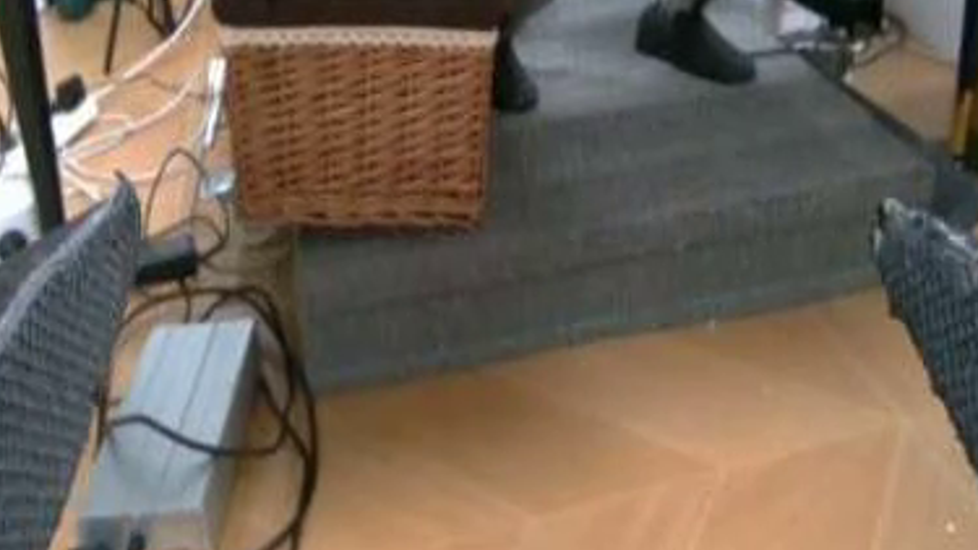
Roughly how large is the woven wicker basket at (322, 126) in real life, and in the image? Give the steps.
True span ≈ 29.1 cm
Opposite edges: (233, 126), (489, 126)
Span in the image = 489 - 233 = 256 px
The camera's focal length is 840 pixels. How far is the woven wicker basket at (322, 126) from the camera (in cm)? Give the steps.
Distance = focal length · true span / span in the image = 840 · 29.1 / 256 = 95.5 cm
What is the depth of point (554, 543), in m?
0.800
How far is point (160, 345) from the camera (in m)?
1.008
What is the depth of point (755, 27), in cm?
138.1
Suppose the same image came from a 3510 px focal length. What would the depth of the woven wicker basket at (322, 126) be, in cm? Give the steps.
Distance = focal length · true span / span in the image = 3510 · 29.1 / 256 = 399.0 cm
